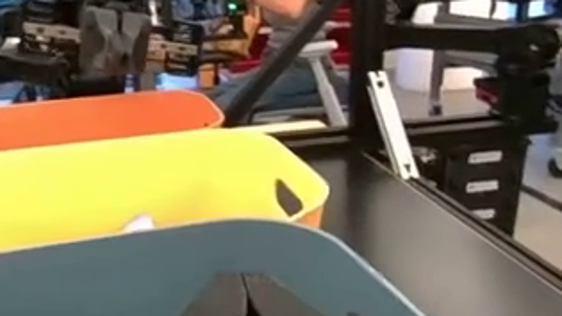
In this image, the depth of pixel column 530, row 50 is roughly 851mm.
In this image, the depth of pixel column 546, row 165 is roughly 3076mm.
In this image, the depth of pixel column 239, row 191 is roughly 436mm.
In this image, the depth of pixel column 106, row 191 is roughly 418mm.
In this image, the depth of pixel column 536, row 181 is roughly 2867mm.
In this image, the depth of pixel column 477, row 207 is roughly 900mm.
